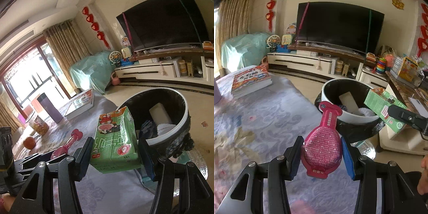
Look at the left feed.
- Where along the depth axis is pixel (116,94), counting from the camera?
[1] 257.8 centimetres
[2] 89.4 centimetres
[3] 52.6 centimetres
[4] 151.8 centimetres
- [4] 151.8 centimetres
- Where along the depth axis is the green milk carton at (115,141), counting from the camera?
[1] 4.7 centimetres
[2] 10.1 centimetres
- [2] 10.1 centimetres
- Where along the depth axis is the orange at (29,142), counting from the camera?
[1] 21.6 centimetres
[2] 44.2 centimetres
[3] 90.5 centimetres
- [2] 44.2 centimetres
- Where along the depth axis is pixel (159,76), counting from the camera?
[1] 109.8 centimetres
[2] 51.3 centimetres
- [1] 109.8 centimetres
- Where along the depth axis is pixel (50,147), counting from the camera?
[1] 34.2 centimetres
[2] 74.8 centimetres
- [1] 34.2 centimetres
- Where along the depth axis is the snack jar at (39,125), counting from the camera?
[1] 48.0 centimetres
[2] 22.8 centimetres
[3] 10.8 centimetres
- [1] 48.0 centimetres
